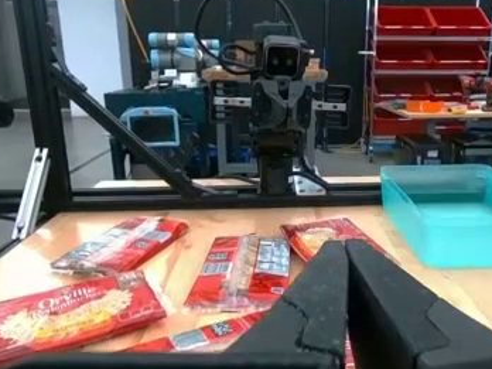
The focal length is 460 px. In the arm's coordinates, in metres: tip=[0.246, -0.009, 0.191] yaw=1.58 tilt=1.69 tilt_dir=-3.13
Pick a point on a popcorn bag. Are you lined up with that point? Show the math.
Popcorn bag: pixel (54, 320)
Going straight down, the gripper lands: below the picture
Offset right in the picture ≈ -0.235 m
Offset up in the picture ≈ 0.273 m
Picture right, in the arm's axes = (cos(yaw), sin(yaw)) = (cos(1.58), sin(1.58)) = (-0.009, 1.000)
Picture up, in the arm's axes = (-sin(yaw), cos(yaw)) = (-1.000, -0.009)
Move = offset right · picture right + offset up · picture up = -0.235 · (-0.009, 1.000) + 0.273 · (-1.000, -0.009) = (-0.271, -0.237) m
Goal = tip + move = (0.246, -0.009) + (-0.271, -0.237) = (-0.025, -0.246) m
Distance to move = √((-0.271)² + (-0.237)²) = 0.360 m
Lined up (within 0.02 m)? 0.360 ≥ 0.02, so no
